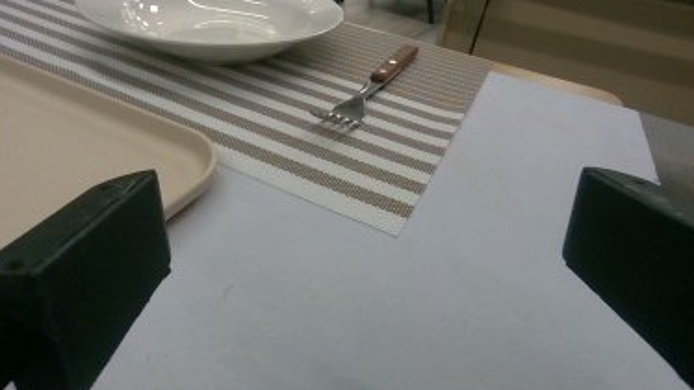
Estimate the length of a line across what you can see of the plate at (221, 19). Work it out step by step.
True span ≈ 18.7 cm
Edges: (80, 12), (337, 23)
Span in the image = √((337 − 80)² + (23 − 12)²) = 257 px
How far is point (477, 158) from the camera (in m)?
0.26
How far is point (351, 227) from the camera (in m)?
0.19
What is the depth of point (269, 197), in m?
0.20
